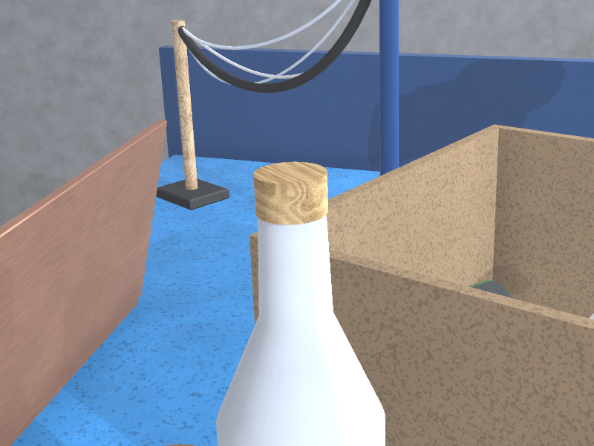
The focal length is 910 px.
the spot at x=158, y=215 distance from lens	122.8 cm
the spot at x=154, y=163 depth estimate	89.2 cm
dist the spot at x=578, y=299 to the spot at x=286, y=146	75.4 cm
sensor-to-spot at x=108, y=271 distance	84.4 cm
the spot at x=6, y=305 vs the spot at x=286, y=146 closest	the spot at x=6, y=305
